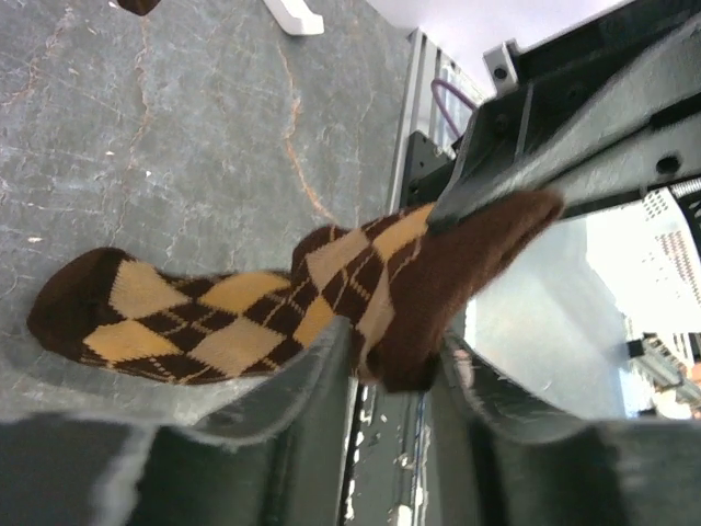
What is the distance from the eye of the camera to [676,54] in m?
0.14

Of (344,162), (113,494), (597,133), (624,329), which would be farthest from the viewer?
(624,329)

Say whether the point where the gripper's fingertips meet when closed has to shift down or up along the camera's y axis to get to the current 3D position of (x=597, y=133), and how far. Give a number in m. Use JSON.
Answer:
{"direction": "up", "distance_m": 0.060}

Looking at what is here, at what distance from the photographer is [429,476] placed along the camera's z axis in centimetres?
36.9

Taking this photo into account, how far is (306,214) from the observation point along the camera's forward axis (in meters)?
0.40

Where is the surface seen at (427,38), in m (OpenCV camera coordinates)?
(0.110, -0.317, 0.661)

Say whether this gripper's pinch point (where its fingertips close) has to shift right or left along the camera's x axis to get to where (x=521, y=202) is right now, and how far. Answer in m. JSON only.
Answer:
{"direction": "right", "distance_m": 0.035}

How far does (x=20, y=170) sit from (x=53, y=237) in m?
0.04

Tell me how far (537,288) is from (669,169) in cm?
47.3

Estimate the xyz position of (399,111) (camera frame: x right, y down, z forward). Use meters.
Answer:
(0.058, -0.176, 0.546)

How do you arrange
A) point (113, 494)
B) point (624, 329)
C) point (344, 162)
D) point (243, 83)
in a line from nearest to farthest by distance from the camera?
point (113, 494), point (243, 83), point (344, 162), point (624, 329)

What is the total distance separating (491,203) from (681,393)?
820 mm

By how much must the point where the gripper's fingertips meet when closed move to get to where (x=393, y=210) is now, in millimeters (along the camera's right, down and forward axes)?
(32, -71, 324)

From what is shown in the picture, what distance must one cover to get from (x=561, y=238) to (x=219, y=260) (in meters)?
0.56

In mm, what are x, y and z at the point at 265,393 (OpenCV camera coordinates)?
(-15, 24, 87)

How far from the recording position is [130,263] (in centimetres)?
27.6

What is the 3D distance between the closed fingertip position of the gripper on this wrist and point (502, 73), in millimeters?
119

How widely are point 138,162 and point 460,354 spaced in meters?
0.28

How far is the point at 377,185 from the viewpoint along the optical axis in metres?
0.47

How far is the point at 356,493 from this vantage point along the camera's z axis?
328mm

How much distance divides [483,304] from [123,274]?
36.2 centimetres

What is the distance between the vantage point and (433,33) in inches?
25.80

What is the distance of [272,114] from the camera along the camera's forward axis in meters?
0.41

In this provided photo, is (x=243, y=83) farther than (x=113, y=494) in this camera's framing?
Yes

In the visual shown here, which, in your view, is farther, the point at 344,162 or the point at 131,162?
the point at 344,162

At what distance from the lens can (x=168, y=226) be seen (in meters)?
0.32
